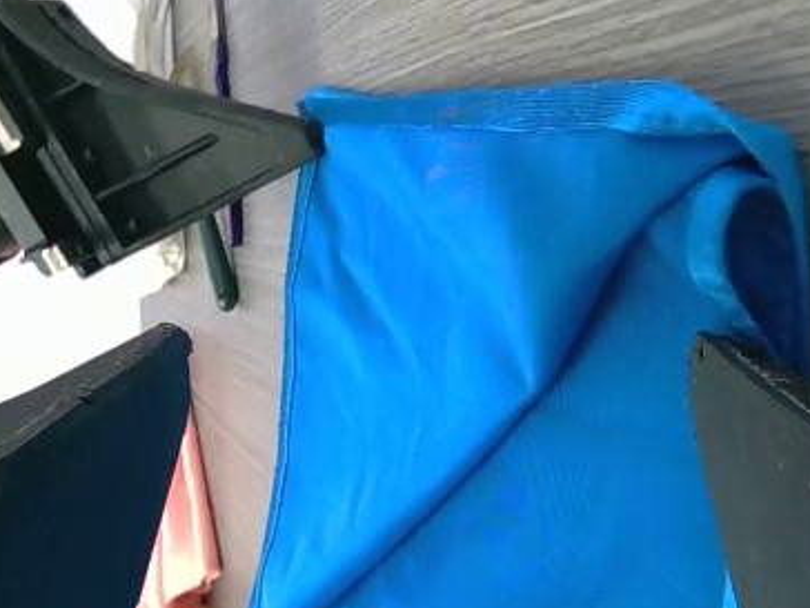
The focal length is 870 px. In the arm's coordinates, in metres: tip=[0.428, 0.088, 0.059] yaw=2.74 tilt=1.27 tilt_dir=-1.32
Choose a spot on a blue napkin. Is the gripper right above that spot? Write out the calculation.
Blue napkin: at (495, 600)
Going straight down, the gripper lands at: (638, 341)
Offset right in the picture ~ -0.059 m
Offset up in the picture ~ -0.073 m
Picture right, in the arm's axes = (cos(yaw), sin(yaw)) = (cos(2.74), sin(2.74)) = (-0.920, 0.391)
Picture up, in the arm's axes = (-sin(yaw), cos(yaw)) = (-0.391, -0.920)
Move = offset right * picture right + offset up * picture up = -0.059 * (-0.920, 0.391) + (-0.073) * (-0.391, -0.920) = (0.083, 0.044) m
Target = tip + move = (0.428, 0.088) + (0.083, 0.044) = (0.511, 0.132) m
Distance to move = sqrt(0.083**2 + 0.044**2) = 0.094 m
Lined up (within 0.02 m)? 0.094 >= 0.02, so no
